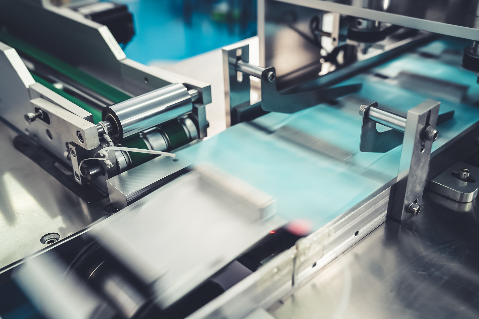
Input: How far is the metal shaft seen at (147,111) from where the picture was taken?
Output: 56.3cm
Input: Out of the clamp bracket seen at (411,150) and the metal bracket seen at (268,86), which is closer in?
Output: the clamp bracket
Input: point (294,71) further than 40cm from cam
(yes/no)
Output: yes
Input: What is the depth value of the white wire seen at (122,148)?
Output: 54.3cm
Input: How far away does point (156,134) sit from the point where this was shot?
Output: 59.0cm
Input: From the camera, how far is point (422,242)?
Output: 52.6cm
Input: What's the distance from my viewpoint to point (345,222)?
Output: 50.4cm
